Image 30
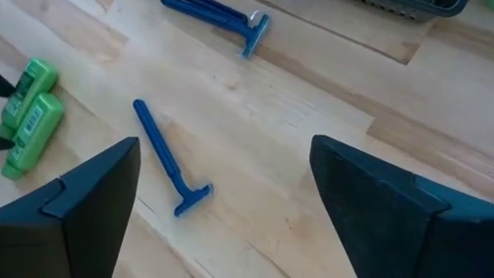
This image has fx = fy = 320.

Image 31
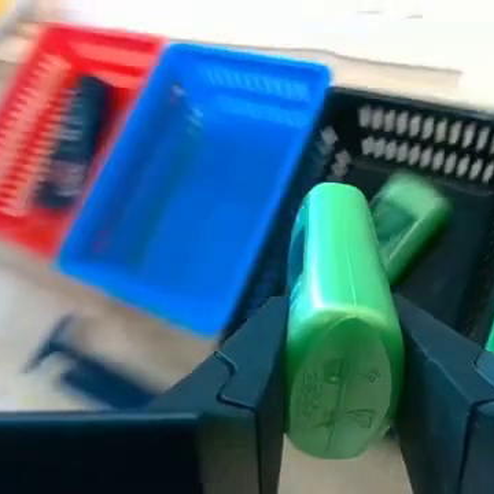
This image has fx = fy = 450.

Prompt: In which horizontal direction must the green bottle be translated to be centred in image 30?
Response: Right

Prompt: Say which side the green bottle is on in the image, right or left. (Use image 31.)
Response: Right

